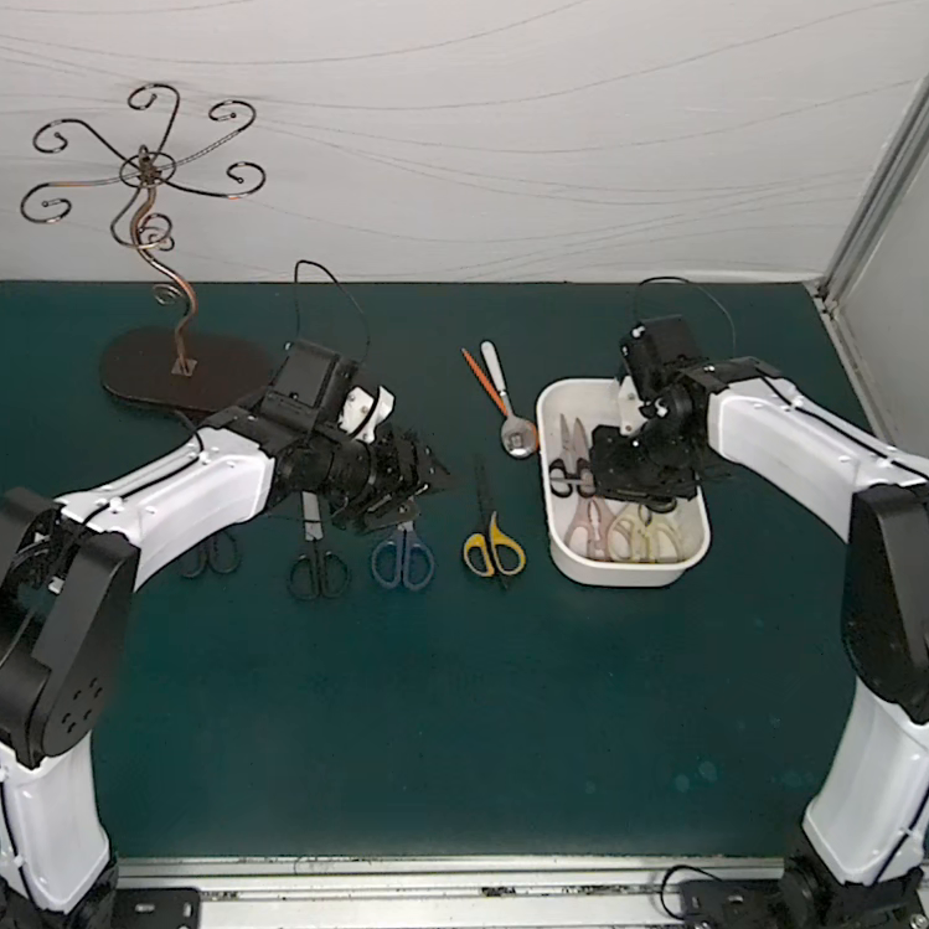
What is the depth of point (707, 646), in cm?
92.3
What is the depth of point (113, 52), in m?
1.010
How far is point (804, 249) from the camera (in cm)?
122.4
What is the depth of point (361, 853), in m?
0.814
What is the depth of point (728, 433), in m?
0.689
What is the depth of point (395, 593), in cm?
95.8
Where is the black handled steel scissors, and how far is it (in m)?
(320, 571), 0.960 m
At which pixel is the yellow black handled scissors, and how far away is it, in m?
(493, 551), 0.977 m
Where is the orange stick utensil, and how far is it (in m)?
(471, 364), 1.162 m
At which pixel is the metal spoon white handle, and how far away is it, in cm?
(517, 433), 108.7 cm
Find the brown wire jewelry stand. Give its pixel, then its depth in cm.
(182, 364), 112.7 cm
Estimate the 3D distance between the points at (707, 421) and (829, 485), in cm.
13.4
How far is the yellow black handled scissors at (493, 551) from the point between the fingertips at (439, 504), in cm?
11.9
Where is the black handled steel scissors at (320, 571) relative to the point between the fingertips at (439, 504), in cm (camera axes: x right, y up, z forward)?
-12.1, -8.0, 6.3
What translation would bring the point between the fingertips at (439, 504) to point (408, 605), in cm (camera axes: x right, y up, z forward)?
-2.8, -11.5, 5.5
